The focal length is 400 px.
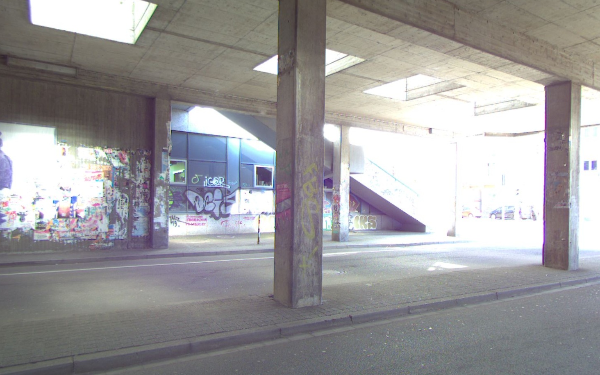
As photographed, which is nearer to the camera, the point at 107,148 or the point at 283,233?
the point at 283,233

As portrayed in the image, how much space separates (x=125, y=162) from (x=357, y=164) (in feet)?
30.6

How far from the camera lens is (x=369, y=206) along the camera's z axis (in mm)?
21716

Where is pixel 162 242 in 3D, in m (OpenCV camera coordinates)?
(-4.24, 1.64, 12.29)

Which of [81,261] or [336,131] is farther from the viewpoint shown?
[336,131]

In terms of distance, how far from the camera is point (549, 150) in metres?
9.34

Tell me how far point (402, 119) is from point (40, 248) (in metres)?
14.1

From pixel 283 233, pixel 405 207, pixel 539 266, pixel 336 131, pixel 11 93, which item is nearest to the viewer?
pixel 283 233

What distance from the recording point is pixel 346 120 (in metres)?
16.2

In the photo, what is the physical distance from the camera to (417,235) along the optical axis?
59.4 ft

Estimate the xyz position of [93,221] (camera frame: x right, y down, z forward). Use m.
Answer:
(-5.93, 0.95, 11.43)

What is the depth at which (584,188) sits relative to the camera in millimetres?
44026

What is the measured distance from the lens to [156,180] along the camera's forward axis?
12168mm

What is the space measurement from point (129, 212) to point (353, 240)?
25.7ft

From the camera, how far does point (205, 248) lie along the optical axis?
1191 cm

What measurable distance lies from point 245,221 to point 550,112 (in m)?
12.1

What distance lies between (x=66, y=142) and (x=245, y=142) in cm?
792

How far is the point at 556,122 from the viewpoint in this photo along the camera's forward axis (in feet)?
30.3

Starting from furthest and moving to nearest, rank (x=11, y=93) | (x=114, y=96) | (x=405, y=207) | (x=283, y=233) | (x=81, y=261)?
(x=405, y=207) → (x=114, y=96) → (x=11, y=93) → (x=81, y=261) → (x=283, y=233)

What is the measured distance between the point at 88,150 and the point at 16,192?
6.72 ft

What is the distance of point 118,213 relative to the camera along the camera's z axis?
11.8 metres

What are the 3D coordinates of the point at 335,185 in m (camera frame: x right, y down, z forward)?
(1.39, -0.08, 16.06)
